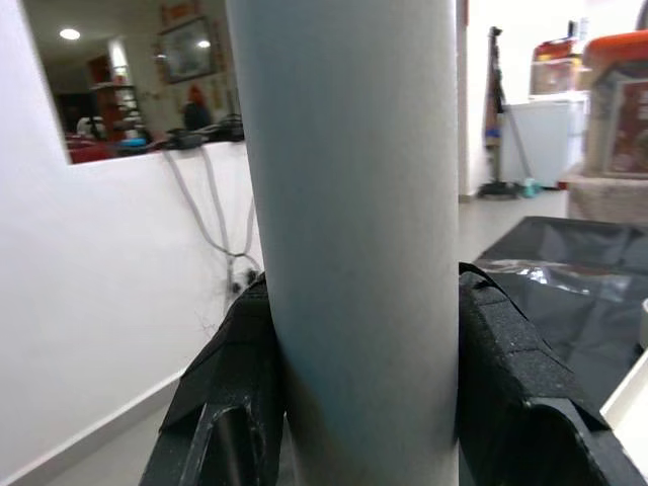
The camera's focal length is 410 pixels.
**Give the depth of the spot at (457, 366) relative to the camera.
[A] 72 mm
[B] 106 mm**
[A]

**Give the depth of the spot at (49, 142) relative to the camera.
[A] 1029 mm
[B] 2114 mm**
[A]

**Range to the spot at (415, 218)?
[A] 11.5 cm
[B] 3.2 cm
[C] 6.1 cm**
[C]

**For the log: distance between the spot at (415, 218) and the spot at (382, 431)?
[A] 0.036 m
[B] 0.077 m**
[A]

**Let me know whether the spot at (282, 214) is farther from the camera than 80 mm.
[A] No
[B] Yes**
[A]

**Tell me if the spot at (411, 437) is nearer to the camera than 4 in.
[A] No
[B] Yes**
[B]

